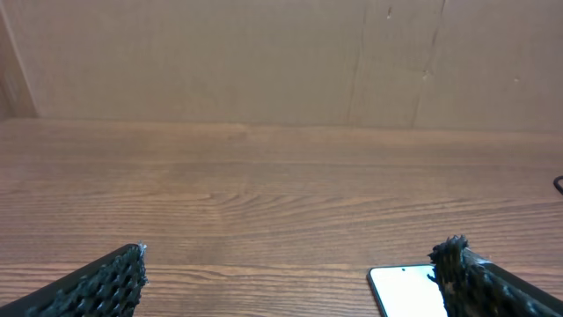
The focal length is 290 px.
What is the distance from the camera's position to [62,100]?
0.596m

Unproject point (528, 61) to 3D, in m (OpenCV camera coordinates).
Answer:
(0.500, -0.199, 0.575)

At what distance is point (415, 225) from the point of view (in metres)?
0.361

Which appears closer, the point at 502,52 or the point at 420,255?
the point at 420,255

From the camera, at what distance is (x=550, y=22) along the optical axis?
54.2cm

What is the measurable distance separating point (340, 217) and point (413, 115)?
0.373m

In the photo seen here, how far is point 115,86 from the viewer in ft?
1.916

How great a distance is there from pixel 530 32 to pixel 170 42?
0.697 m

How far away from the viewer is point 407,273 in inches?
11.54

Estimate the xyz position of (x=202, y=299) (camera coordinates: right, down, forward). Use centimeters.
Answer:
(-7.4, 13.0, 26.4)

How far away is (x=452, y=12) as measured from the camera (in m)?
0.532

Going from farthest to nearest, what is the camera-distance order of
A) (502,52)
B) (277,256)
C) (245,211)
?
(502,52) → (245,211) → (277,256)

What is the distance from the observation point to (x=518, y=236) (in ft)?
1.148

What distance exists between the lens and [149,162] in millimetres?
470

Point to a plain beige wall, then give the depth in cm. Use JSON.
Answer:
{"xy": [265, 62], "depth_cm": 56.7}

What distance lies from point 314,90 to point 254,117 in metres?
0.140

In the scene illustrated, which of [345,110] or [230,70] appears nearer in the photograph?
[230,70]

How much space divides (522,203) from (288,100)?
0.431 metres
